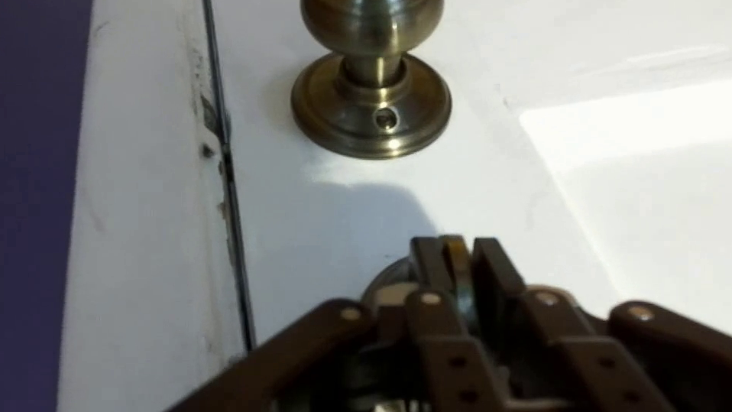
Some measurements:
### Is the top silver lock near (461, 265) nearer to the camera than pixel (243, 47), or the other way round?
Going with the top silver lock near (461, 265).

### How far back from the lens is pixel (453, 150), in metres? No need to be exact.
Pixel (453, 150) sits about 0.23 metres away.

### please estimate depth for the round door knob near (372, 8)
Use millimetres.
Close to 193 millimetres.

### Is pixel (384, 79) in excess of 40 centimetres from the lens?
No.

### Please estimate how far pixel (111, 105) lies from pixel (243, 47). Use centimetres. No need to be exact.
8 centimetres or so.

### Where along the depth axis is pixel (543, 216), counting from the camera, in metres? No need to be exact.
Estimated at 0.21 metres.

